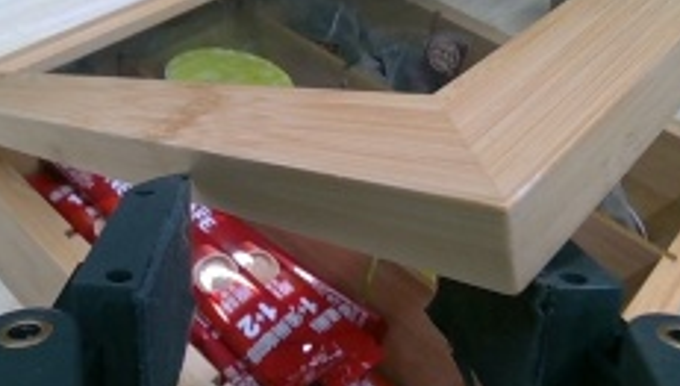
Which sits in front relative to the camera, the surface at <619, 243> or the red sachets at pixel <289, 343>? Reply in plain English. The red sachets at pixel <289, 343> is nearer the lens.
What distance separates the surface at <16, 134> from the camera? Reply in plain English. The surface at <16, 134> sits about 0.182 meters away.
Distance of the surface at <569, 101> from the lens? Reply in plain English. Looks like 0.092 meters.
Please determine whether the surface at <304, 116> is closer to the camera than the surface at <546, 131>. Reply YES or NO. NO
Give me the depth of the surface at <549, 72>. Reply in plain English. Roughly 0.101 meters from the viewpoint.
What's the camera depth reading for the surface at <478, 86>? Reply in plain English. The surface at <478, 86> sits about 0.101 meters away.
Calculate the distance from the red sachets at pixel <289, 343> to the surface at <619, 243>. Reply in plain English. Just about 0.120 meters.
